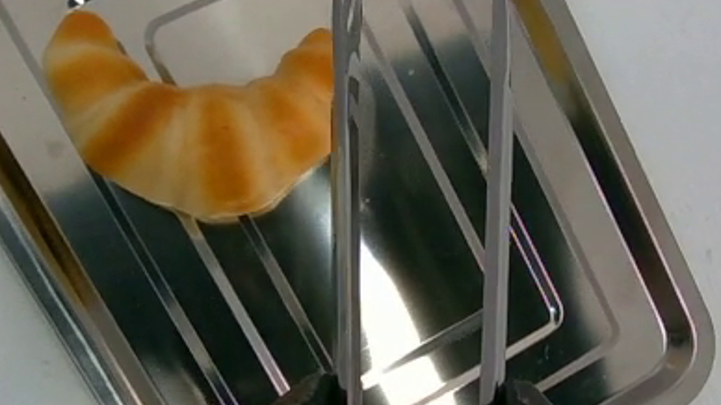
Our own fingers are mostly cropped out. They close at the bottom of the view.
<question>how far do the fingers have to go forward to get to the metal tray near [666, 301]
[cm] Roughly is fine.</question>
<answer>About 15 cm</answer>
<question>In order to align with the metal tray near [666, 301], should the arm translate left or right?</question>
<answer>Right</answer>
